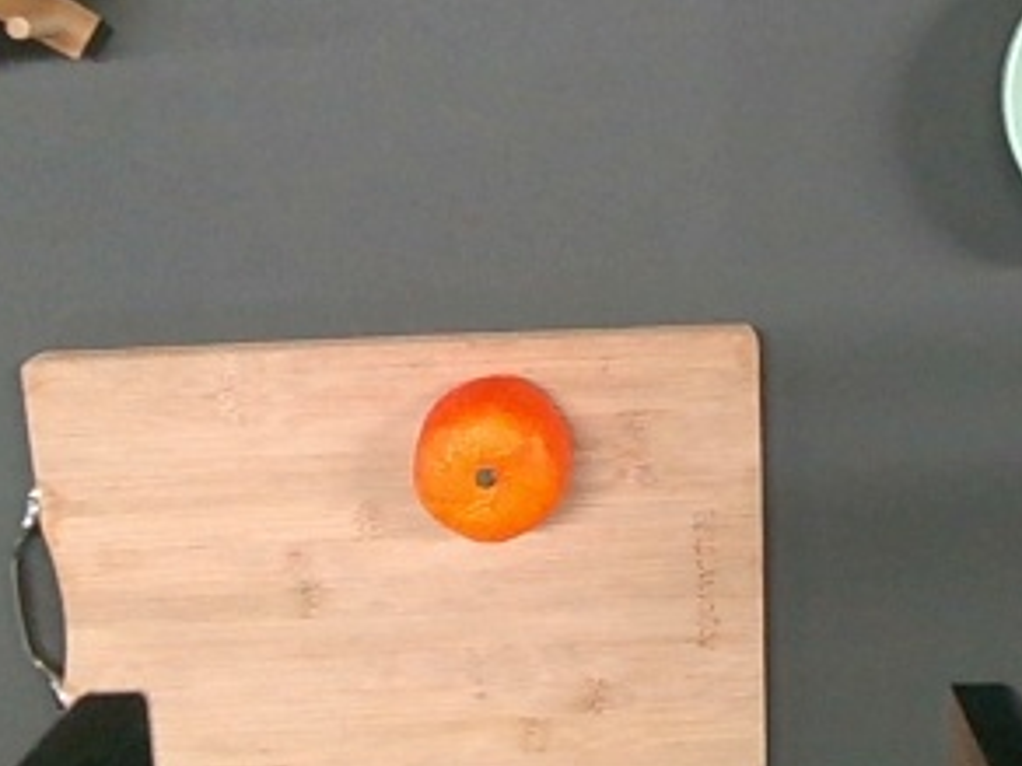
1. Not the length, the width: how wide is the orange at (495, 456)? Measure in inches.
2.8 in
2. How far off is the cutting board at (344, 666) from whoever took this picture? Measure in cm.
64.1 cm
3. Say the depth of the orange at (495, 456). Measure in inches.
22.3 in
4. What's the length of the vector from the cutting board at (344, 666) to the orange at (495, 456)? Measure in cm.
15.5 cm
